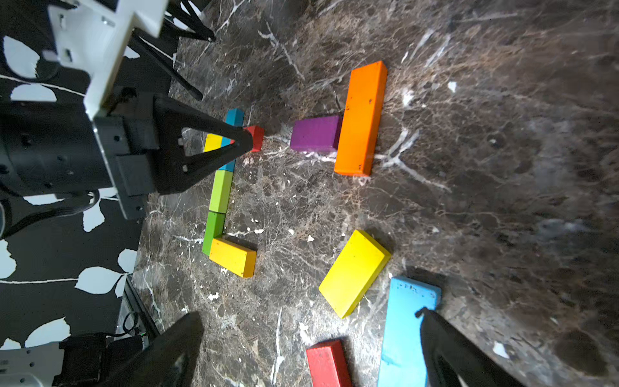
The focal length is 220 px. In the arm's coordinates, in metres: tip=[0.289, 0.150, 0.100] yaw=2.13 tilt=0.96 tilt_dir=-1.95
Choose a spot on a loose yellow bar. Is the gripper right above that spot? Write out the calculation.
Loose yellow bar: pixel (355, 271)
Going straight down, the gripper lands at: (387, 296)
Gap right in the image ≈ -0.018 m
Gap up in the image ≈ 0.016 m
Image right, in the arm's axes = (cos(yaw), sin(yaw)) = (cos(2.13), sin(2.13)) = (-0.531, 0.848)
Image up, in the arm's axes = (-sin(yaw), cos(yaw)) = (-0.848, -0.531)
Move = gap right * image right + gap up * image up = -0.018 * (-0.531, 0.848) + 0.016 * (-0.848, -0.531) = (-0.004, -0.024) m
Goal = tip + move = (0.289, 0.150) + (-0.004, -0.024) = (0.285, 0.126) m
Distance to move = sqrt((-0.004)^2 + (-0.024)^2) = 0.024 m
Lined up (within 0.02 m)? 0.024 >= 0.02, so no
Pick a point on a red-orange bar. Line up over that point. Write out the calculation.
Red-orange bar: pixel (326, 363)
Going straight down, the gripper lands at: (387, 296)
Gap right in the image ≈ -0.049 m
Gap up in the image ≈ -0.051 m
Image right, in the arm's axes = (cos(yaw), sin(yaw)) = (cos(2.13), sin(2.13)) = (-0.531, 0.848)
Image up, in the arm's axes = (-sin(yaw), cos(yaw)) = (-0.848, -0.531)
Move = gap right * image right + gap up * image up = -0.049 * (-0.531, 0.848) + (-0.051) * (-0.848, -0.531) = (0.069, -0.014) m
Goal = tip + move = (0.289, 0.150) + (0.069, -0.014) = (0.358, 0.136) m
Distance to move = sqrt(0.069^2 + (-0.014)^2) = 0.070 m
Already lined up (within 0.02 m)? 0.070 >= 0.02, so no
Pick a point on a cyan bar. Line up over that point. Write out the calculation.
Cyan bar: pixel (405, 331)
Going straight down, the gripper lands at: (387, 296)
Gap right in the image ≈ 0.015 m
Gap up in the image ≈ -0.017 m
Image right, in the arm's axes = (cos(yaw), sin(yaw)) = (cos(2.13), sin(2.13)) = (-0.531, 0.848)
Image up, in the arm's axes = (-sin(yaw), cos(yaw)) = (-0.848, -0.531)
Move = gap right * image right + gap up * image up = 0.015 * (-0.531, 0.848) + (-0.017) * (-0.848, -0.531) = (0.006, 0.022) m
Goal = tip + move = (0.289, 0.150) + (0.006, 0.022) = (0.295, 0.172) m
Distance to move = sqrt(0.006^2 + 0.022^2) = 0.023 m
Already lined up (within 0.02 m)? 0.023 >= 0.02, so no
